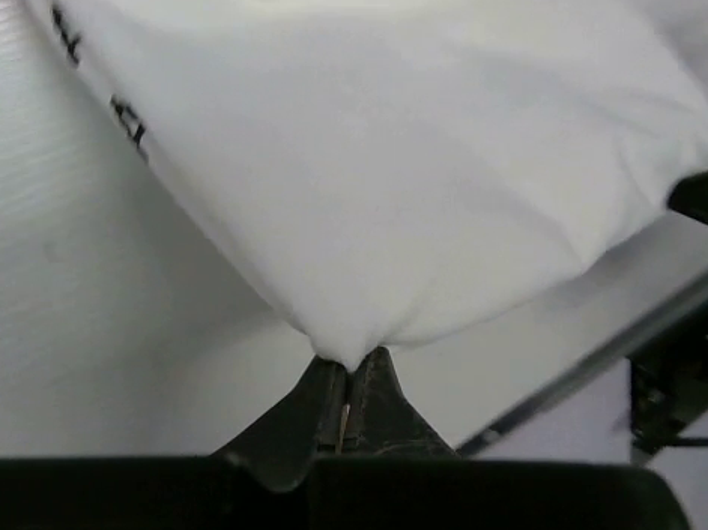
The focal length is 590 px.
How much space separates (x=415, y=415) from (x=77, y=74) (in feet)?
0.59

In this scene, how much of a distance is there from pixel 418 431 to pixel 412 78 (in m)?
0.18

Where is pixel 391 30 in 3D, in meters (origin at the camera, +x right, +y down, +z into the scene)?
(0.015, -0.093, 0.238)

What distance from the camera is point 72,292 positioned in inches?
9.03

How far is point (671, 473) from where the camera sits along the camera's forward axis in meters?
0.50

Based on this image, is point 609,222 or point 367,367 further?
point 609,222

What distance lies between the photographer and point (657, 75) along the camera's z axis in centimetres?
25.3

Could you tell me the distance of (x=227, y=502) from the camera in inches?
1.61

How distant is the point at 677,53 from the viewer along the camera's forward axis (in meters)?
0.38

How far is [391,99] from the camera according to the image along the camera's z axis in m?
0.23

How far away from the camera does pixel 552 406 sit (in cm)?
39.3

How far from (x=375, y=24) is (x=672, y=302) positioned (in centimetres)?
33.8

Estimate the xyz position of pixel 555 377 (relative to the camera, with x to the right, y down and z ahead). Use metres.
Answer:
(0.136, 0.076, 0.391)

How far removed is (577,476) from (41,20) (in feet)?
0.74

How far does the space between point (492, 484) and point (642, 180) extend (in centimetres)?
24.2

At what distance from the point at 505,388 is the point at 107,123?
0.882 feet

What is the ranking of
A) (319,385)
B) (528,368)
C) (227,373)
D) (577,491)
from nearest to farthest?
(577,491)
(319,385)
(227,373)
(528,368)

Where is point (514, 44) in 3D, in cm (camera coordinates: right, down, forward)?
(6.7, -9.2, 24.7)

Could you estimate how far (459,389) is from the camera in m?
0.35

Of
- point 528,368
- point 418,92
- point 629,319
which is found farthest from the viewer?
point 629,319

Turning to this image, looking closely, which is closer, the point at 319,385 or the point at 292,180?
the point at 319,385

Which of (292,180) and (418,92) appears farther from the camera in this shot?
(418,92)

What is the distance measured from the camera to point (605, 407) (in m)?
0.43
